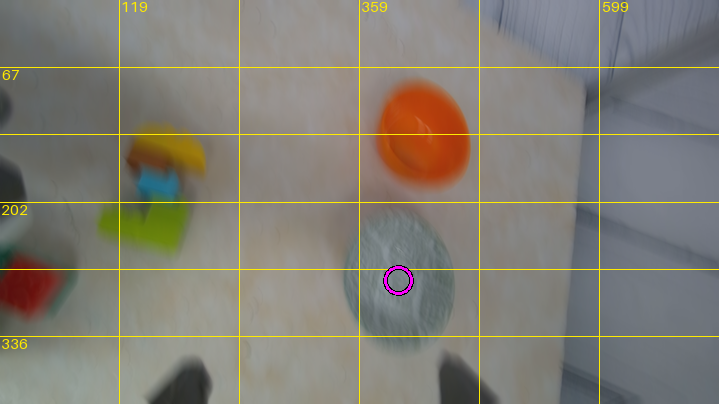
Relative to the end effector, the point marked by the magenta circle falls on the right.
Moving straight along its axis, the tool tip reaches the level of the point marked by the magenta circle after 201 mm.
